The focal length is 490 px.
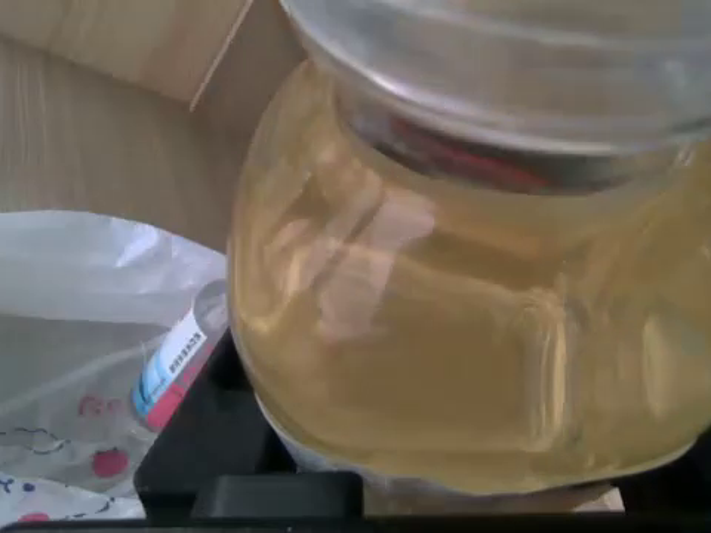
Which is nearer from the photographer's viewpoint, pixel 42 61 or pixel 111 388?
pixel 111 388

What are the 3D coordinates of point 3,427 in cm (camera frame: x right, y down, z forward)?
(-23.8, 10.9, 34.6)

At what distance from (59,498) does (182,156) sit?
0.52 metres

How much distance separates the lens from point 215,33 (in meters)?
0.72

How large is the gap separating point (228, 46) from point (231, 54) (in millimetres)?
12

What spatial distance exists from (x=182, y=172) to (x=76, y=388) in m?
0.37

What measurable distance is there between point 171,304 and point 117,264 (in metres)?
0.06

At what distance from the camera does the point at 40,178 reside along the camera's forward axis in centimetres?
52.0

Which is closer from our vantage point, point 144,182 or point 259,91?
point 144,182

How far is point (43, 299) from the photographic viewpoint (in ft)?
1.30

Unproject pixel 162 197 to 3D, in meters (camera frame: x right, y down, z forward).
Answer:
(-0.238, -0.086, 0.619)

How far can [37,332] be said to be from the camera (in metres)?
0.40

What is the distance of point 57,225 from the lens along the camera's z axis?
39.3 centimetres

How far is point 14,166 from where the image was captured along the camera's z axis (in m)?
0.51

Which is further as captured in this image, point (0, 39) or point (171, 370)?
point (0, 39)

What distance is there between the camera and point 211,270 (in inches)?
17.82

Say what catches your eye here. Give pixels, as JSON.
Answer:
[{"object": "yellowish bottle", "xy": [499, 310]}]

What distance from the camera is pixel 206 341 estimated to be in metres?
0.31
